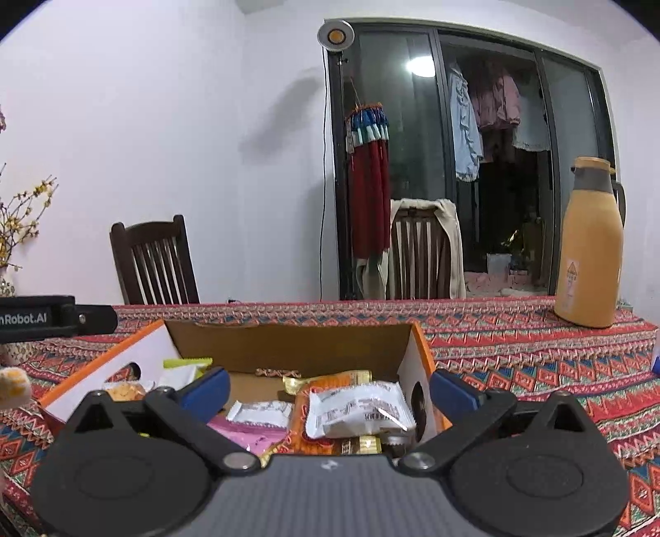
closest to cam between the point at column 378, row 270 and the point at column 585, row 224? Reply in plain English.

Of the point at column 378, row 270 and the point at column 585, row 224, the shallower in depth is the point at column 585, row 224.

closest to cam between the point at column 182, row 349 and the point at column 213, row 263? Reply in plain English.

Of the point at column 182, row 349 and the point at column 213, row 263, the shallower in depth is the point at column 182, row 349.

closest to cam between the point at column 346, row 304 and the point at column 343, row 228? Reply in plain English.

Of the point at column 346, row 304 and the point at column 343, row 228, the shallower in depth is the point at column 346, row 304.

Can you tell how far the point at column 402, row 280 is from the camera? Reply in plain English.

The point at column 402, row 280 has a depth from the camera of 1.55 metres.

